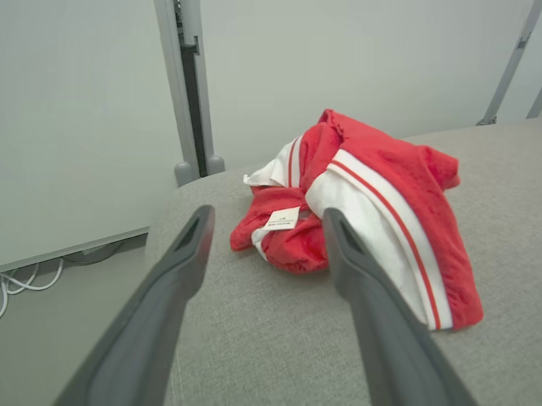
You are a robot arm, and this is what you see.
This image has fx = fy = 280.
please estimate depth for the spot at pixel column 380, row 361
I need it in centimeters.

The spot at pixel column 380, row 361 sits about 6.2cm away.

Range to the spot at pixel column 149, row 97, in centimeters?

Close to 54.4cm.

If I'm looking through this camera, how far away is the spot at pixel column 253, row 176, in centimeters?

Somewhere near 28.5cm.

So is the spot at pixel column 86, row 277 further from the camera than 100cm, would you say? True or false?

false

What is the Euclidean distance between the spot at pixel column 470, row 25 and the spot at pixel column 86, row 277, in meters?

Estimated: 1.201m.

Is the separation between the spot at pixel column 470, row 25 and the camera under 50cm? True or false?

false

